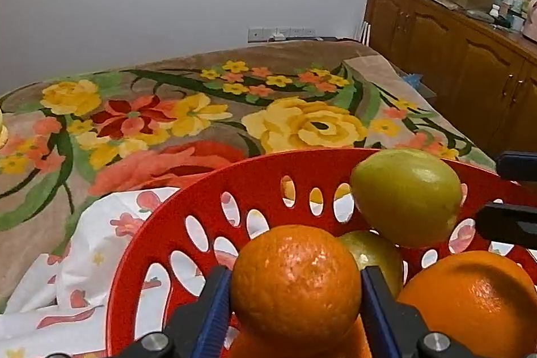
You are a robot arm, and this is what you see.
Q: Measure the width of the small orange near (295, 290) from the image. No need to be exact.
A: 4 cm
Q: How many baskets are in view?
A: There is one basket.
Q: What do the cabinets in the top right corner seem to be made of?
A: They seem to be made of wood.
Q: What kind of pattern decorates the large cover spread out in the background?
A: It has a pattern of big flowers and leaves.
